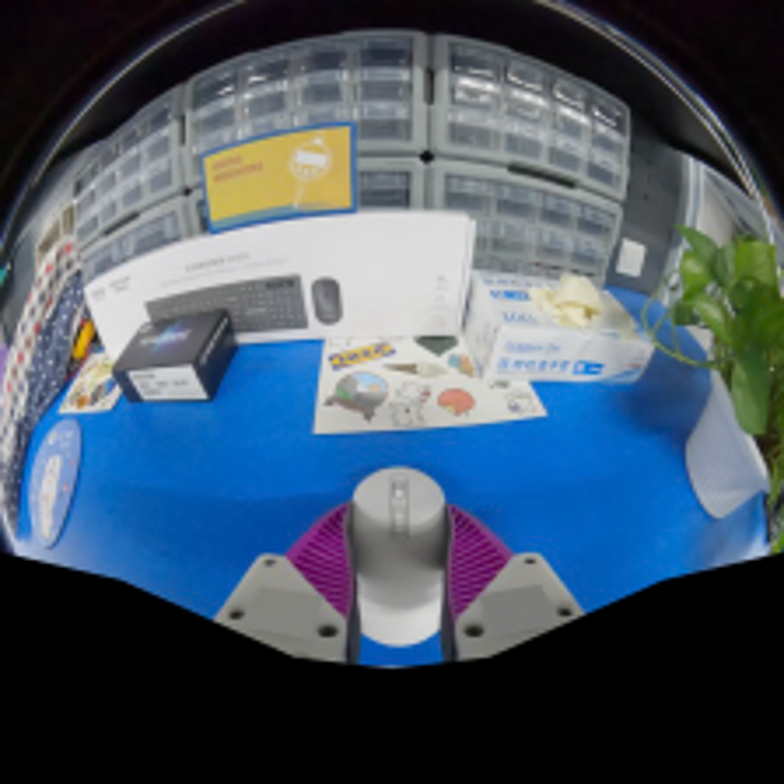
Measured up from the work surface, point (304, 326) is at 0.8 inches.
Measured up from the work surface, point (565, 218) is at 5.7 inches.
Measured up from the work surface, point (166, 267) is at 4.6 inches.
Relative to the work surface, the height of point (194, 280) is 3.7 inches.
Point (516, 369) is 0.7 inches above the work surface.
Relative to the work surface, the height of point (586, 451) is 0.0 inches.
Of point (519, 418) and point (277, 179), point (277, 179) is higher.
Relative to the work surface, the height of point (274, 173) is 7.5 inches.
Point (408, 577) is 2.0 inches above the work surface.
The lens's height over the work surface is 7.9 inches.
